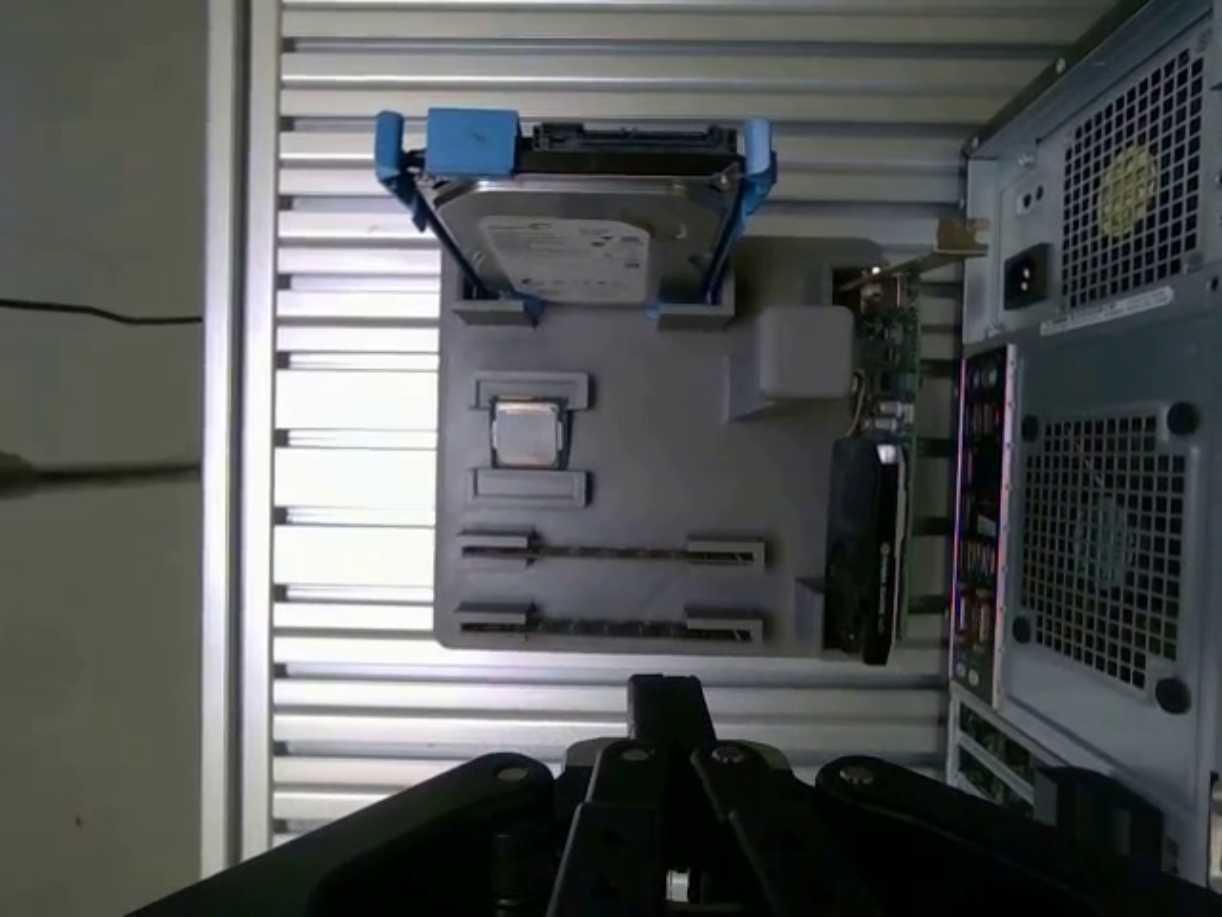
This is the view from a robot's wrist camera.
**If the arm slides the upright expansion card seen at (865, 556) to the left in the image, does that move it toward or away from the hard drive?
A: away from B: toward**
B: toward

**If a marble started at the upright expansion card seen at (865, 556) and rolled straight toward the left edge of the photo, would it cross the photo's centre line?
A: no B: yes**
B: yes

